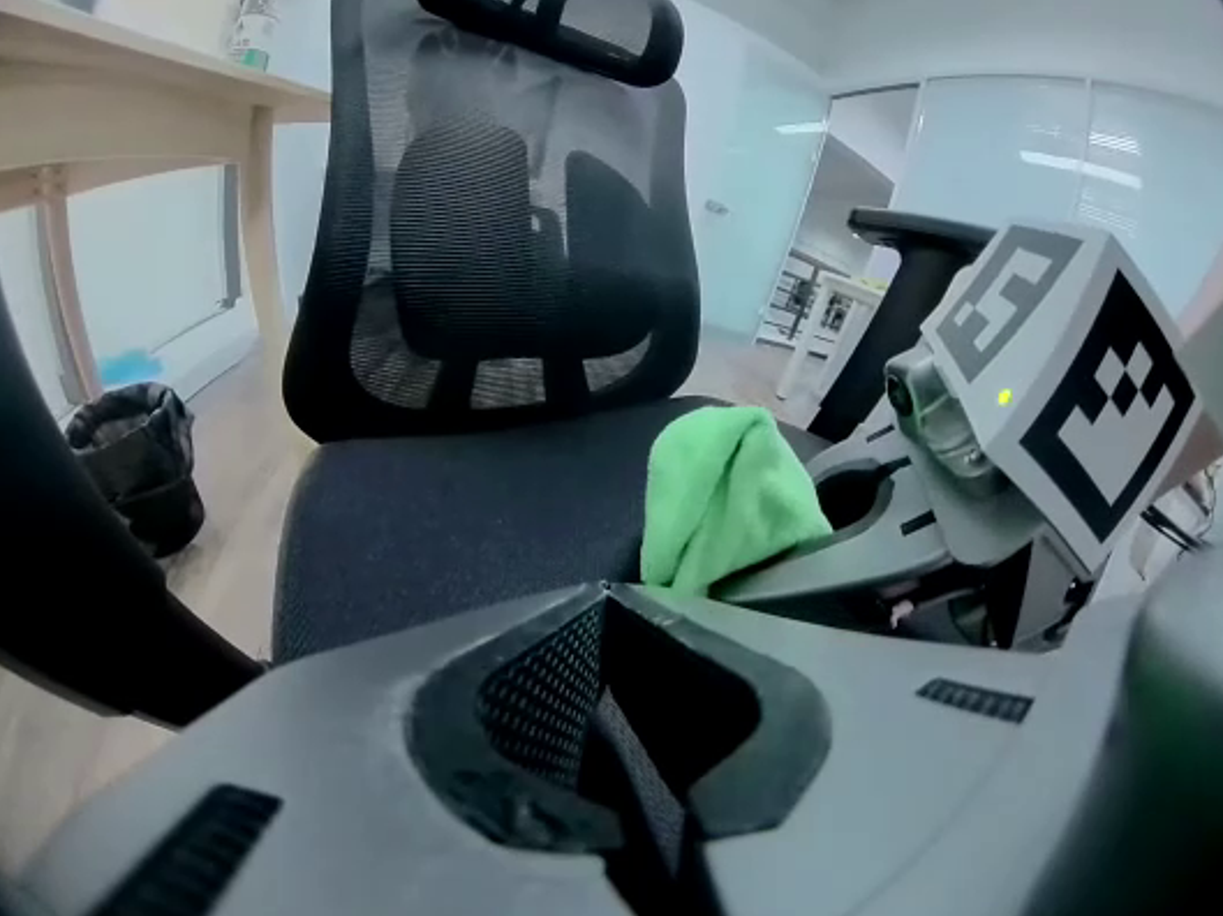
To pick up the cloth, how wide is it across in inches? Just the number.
2.6
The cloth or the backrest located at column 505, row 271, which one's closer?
cloth
